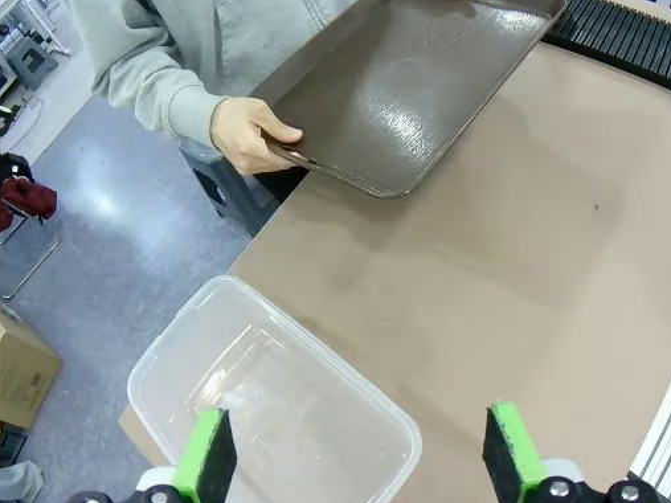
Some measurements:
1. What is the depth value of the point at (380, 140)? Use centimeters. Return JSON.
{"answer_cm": 52.5}
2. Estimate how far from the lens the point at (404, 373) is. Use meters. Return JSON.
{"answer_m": 0.545}
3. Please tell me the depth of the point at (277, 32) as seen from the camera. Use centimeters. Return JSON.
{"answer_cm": 67.3}
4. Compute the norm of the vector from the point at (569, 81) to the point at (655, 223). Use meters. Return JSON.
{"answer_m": 0.285}
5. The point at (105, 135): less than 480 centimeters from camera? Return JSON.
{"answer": true}
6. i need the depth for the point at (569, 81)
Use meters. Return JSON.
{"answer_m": 0.685}
